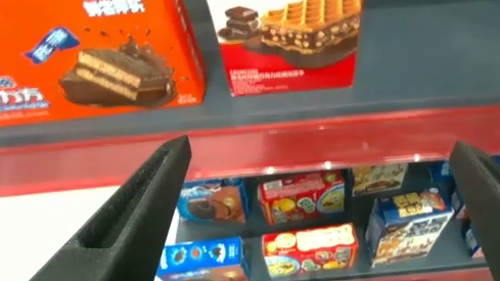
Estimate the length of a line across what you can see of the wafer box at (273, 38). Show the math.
True span ~ 9.3 cm
Opposite edges: (217, 38), (357, 38)
Span in the image = 357 - 217 = 140 px
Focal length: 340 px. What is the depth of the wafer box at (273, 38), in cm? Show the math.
Distance from the camera = focal length * true span / span in the image = 340 * 9.3 / 140 = 22.6 cm
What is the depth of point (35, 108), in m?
0.247
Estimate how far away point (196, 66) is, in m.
0.245
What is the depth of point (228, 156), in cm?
25.4
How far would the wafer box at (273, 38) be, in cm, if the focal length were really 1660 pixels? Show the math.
Distance from the camera = focal length * true span / span in the image = 1660 * 9.3 / 140 = 110.3 cm
